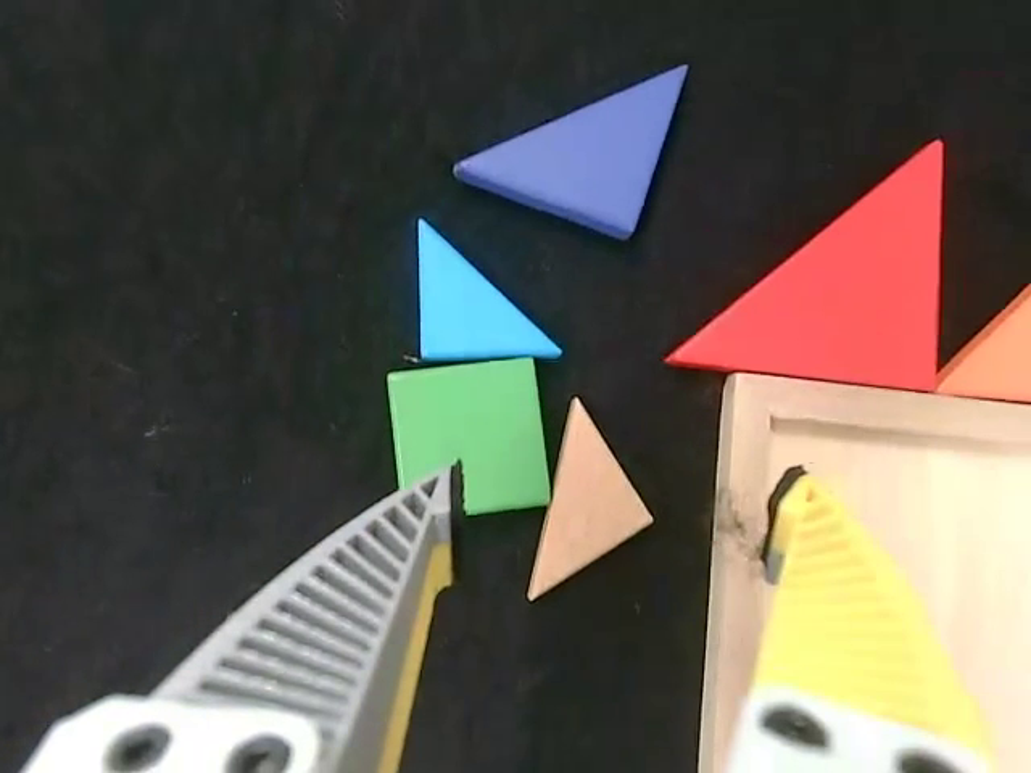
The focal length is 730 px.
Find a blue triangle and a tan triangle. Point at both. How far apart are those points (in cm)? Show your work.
Blue triangle: at (469, 308), depth ≈ 17.6 cm
Tan triangle: at (588, 512), depth ≈ 17.2 cm
Gap in the image plane ≈ 5.6 cm
Depth gap = 17.6 - 17.2 = 0.4 cm
Straight-line distance = √(gap in the image plane² + depth gap²) = √(5.6² + 0.4²) = 5.6 cm
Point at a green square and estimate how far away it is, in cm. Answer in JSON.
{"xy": [471, 432], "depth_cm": 17.1}
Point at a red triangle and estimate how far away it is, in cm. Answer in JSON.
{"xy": [852, 282], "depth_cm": 18.8}
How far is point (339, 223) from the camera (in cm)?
18.4
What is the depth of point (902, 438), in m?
0.185
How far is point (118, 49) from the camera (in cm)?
18.4
